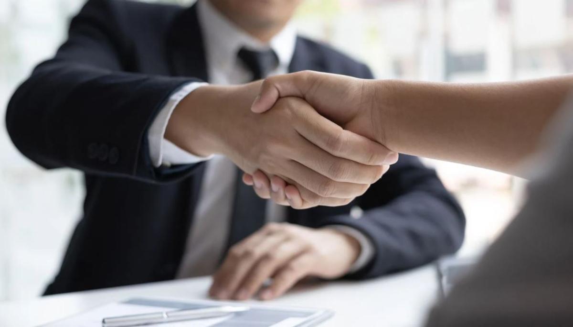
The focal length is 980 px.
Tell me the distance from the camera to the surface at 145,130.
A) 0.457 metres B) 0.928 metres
B
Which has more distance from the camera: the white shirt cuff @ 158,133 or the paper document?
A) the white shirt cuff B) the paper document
A
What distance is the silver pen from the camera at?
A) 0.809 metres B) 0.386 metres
A
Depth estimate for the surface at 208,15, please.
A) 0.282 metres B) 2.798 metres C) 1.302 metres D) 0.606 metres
C
